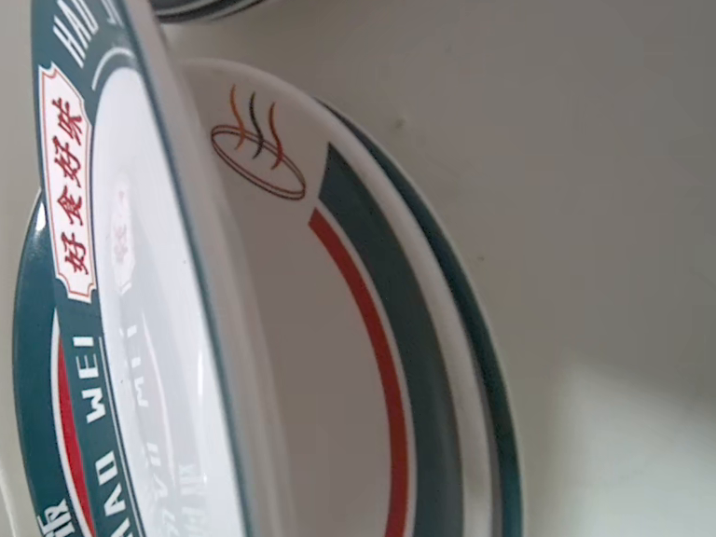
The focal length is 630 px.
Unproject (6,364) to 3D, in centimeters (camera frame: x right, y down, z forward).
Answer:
(-13.5, 3.4, 22.6)

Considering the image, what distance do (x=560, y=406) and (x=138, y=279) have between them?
0.107 metres

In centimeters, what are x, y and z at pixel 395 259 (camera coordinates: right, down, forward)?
(0.7, -0.2, 12.8)

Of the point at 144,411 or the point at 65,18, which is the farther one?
the point at 144,411

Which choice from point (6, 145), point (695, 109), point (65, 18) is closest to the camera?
point (695, 109)

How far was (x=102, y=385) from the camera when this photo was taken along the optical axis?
0.606 ft

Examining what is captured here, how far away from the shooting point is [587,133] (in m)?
0.126

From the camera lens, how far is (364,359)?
13.9 centimetres

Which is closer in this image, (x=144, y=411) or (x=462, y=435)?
(x=462, y=435)

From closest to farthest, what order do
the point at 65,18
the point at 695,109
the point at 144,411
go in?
the point at 695,109
the point at 65,18
the point at 144,411

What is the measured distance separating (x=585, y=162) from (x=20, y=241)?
195mm

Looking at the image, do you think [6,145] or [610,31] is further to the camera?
[6,145]

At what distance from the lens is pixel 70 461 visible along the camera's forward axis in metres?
0.207

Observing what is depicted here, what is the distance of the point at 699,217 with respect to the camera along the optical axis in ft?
0.383

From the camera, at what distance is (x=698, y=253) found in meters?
0.117

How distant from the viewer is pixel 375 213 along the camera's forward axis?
12.8cm

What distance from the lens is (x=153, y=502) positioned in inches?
6.73

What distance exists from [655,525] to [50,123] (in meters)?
0.166

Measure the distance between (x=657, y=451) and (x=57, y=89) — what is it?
0.514ft

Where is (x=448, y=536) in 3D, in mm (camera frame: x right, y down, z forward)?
(17, 50, 131)

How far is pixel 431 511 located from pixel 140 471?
3.50 inches

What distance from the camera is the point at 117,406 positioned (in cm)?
18.0

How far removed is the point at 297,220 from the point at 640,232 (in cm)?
6.8
